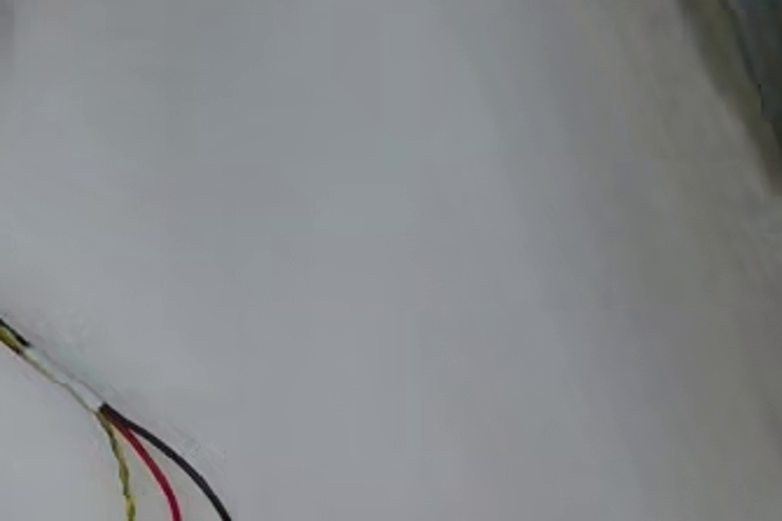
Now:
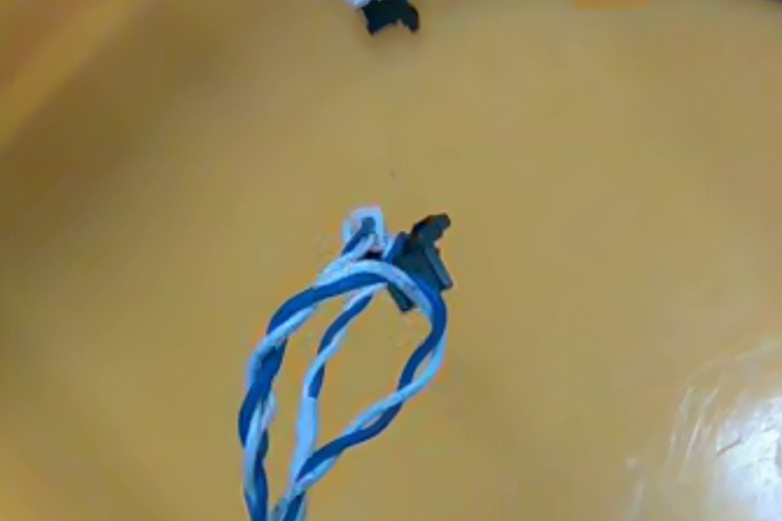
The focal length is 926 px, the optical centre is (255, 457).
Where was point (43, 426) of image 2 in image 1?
out of view
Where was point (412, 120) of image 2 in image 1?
out of view
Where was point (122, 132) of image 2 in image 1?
out of view
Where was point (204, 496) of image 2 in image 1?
out of view
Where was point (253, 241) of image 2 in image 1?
out of view
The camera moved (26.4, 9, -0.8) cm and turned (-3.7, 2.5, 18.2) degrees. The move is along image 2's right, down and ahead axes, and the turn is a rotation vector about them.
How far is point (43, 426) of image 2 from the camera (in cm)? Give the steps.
In image 1: out of view, so can't triangulate
Estimated depth: about 23.8 cm
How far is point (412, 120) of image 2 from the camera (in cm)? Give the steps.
In image 1: out of view, so can't triangulate
Estimated depth: about 20.2 cm
